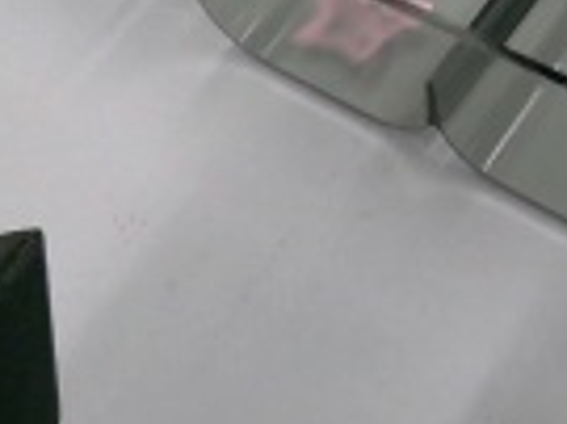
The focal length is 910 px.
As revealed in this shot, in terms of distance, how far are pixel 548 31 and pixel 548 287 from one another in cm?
5.7

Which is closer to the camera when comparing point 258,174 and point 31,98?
point 258,174

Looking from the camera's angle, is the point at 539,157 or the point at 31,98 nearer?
the point at 539,157

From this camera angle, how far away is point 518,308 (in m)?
0.17

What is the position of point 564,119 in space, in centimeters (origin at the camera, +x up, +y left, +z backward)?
(1.5, -4.6, -14.6)

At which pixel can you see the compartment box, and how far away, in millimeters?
(535, 2), 196 millimeters

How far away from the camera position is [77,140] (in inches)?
8.24

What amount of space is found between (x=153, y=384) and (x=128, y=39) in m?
0.09

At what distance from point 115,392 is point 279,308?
3.6cm

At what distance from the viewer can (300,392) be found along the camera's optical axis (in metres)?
0.17

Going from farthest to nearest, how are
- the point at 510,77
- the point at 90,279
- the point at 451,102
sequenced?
1. the point at 90,279
2. the point at 451,102
3. the point at 510,77

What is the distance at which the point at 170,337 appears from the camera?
182mm

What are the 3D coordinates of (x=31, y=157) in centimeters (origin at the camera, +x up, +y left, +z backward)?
(1.2, 5.6, -21.0)

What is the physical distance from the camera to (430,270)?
0.585 ft

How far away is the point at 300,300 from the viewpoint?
181mm

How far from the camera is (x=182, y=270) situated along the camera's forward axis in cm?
18.9

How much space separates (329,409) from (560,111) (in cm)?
6.8

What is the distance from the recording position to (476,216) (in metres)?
0.18
